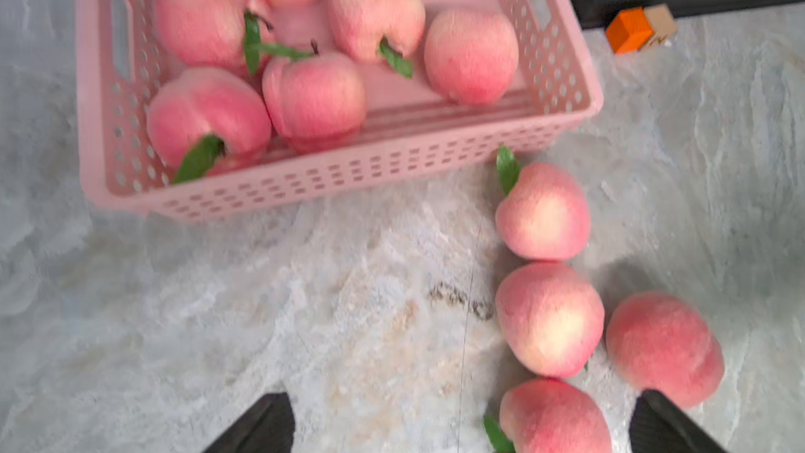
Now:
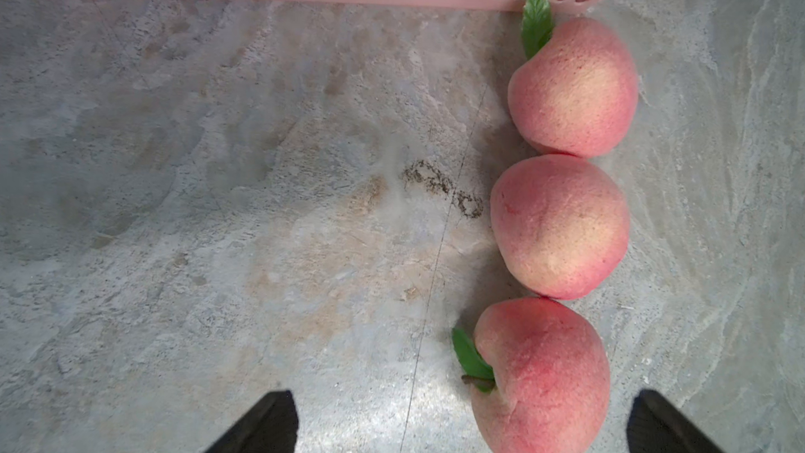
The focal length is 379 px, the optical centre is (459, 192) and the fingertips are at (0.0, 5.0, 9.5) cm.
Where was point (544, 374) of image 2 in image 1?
[547, 440]
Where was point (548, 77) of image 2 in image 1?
[517, 212]
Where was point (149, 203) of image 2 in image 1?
[259, 348]
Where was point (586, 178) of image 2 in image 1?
[556, 279]
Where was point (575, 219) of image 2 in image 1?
[552, 313]
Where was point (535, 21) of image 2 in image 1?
[506, 169]
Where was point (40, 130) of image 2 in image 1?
[194, 309]
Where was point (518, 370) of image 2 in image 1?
[528, 439]
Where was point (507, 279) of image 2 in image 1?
[521, 366]
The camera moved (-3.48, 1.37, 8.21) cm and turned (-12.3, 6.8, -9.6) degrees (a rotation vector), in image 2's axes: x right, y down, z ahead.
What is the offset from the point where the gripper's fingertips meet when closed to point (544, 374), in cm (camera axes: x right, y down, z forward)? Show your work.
In image 1: (547, 440)
Lens distortion: small
With the camera's turn undone = (547, 440) rotated by (12.3, -6.8, 9.6) degrees = (463, 341)
Disparity in x = 463 − 544 = -81 px
Pixels from centre = 463 − 459 = 4 px
Depth = (focal length × move right − pixels from centre × move ahead) / disparity = (379 × (-3.48) − 4 × 8.21) / (-81) = (-1318.92 − 32.84) / (-81) = -1351.76 / (-81) = 16.7 cm
Right of the camera ≈ 3.8 cm
Down from the camera ≈ 7.5 cm
Offset = (right, down, depth) − fingertips = (3.8, 7.5, 16.7) − (0.0, 5.0, 9.5) = (3.8, 2.5, 7.2) cm
Would closing now pinch that exact spot? no
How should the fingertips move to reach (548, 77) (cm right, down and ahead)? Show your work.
In image 1: (517, 212)
Lens distortion: small
With the camera's turn undone = (517, 212) rotated by (12.3, -6.8, 9.6) degrees = (475, 136)
Disparity in x = 475 − 548 = -73 px
Pixels from centre = 475 − 459 = 16 px
Depth = (focal length × move right − pixels from centre × move ahead) / disparity = (379 × (-3.48) − 16 × 8.21) / (-73) = (-1318.92 − 131.36) / (-73) = -1450.28 / (-73) = 19.9 cm
Right of the camera ≈ 4.7 cm
Down from the camera ≈ -5.6 cm
Offset = (right, down, depth) − fingertips = (4.7, -5.6, 19.9) − (0.0, 5.0, 9.5) = (4.7, -10.6, 10.4) cm
Would closing now pinch that exact spot? no
